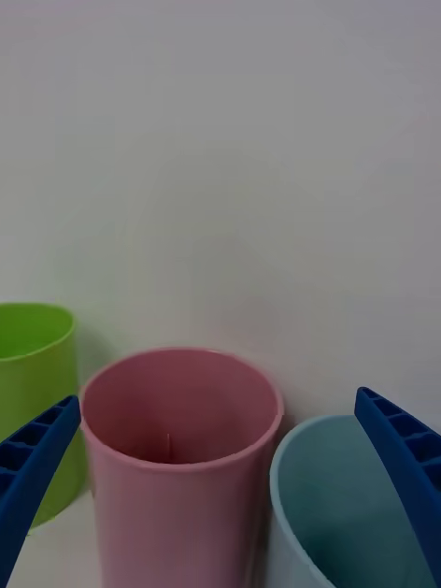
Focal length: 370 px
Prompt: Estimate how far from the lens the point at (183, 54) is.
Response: Depth: 32.3 centimeters.

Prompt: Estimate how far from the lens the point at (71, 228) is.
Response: Depth: 46.1 centimeters.

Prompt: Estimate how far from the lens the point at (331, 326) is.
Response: Depth: 31.0 centimeters.

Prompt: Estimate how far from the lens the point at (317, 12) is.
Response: Depth: 26.3 centimeters.

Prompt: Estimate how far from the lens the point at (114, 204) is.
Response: Depth: 41.0 centimeters.

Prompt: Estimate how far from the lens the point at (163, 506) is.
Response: Depth: 24.1 centimeters.

